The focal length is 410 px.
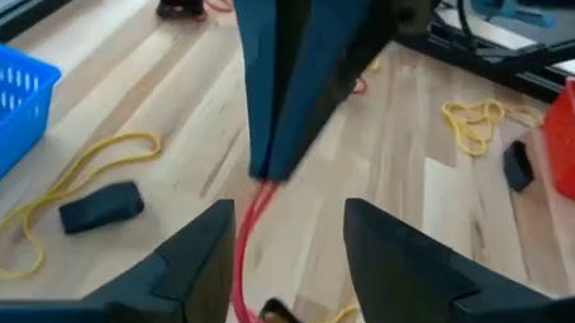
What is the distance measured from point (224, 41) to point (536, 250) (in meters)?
0.367

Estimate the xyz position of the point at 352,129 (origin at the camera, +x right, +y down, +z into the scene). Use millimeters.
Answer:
(64, -32, 415)

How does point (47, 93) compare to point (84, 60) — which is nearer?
point (47, 93)

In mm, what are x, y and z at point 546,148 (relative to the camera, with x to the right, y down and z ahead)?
(296, -15, 490)

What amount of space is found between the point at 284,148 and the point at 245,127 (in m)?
0.247

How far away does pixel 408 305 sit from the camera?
74 millimetres

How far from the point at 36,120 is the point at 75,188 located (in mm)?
55

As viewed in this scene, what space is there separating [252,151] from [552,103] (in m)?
0.561

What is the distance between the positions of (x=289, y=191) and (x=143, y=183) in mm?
116

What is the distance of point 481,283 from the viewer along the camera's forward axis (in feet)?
0.214

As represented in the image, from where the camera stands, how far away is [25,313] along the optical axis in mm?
33

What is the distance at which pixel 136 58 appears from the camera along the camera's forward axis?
1.281ft

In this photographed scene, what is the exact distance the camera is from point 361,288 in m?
0.094

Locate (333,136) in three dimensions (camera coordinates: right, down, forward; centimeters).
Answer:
(4.4, -2.5, 40.0)

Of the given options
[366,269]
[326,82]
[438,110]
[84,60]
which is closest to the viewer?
[366,269]

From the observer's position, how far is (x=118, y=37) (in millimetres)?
404

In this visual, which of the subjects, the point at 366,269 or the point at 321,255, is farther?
the point at 321,255

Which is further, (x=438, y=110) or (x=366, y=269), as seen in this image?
(x=438, y=110)

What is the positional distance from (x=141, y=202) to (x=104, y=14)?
0.832 feet

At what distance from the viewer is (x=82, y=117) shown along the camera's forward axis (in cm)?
32.6

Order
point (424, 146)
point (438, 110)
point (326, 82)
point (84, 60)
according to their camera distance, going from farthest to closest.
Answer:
point (438, 110) > point (424, 146) > point (84, 60) > point (326, 82)

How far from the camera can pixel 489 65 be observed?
21.71 inches

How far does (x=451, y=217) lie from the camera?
0.376 metres
